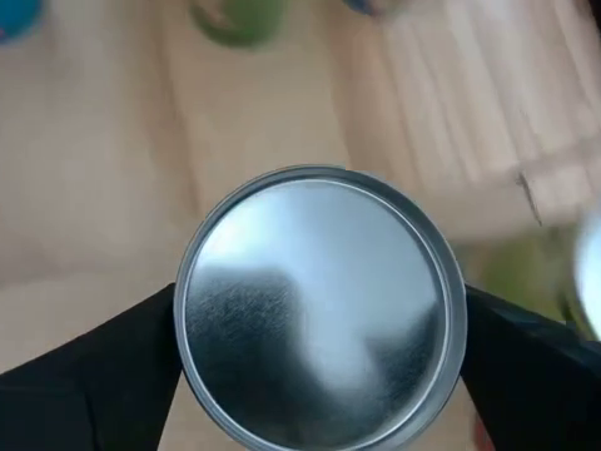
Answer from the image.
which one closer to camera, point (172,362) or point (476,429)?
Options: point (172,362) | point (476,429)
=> point (172,362)
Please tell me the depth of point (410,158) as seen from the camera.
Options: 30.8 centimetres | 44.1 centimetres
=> 30.8 centimetres
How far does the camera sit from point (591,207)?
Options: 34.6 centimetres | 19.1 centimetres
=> 34.6 centimetres
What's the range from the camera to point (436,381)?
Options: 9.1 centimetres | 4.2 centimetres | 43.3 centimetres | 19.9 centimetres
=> 9.1 centimetres
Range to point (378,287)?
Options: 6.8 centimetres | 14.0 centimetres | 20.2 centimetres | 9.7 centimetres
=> 9.7 centimetres
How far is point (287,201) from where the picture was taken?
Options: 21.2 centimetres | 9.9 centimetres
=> 9.9 centimetres
